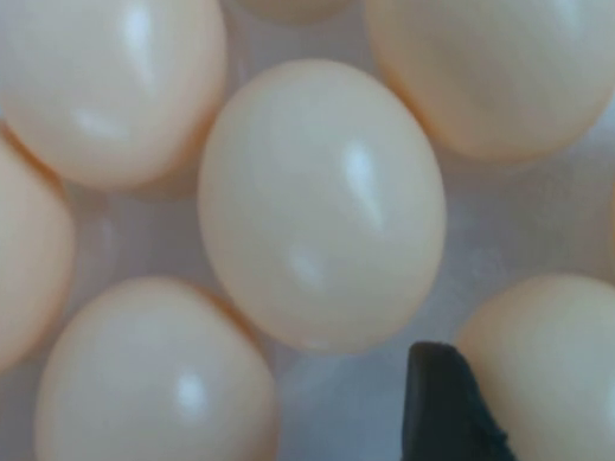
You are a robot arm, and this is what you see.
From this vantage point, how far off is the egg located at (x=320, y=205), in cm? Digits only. 11.2
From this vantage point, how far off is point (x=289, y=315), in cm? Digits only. 11.7
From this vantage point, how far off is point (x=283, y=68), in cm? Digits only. 12.4
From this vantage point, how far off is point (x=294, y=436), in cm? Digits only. 15.3
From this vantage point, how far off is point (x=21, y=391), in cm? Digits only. 15.9
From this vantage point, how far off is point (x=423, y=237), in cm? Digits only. 11.7
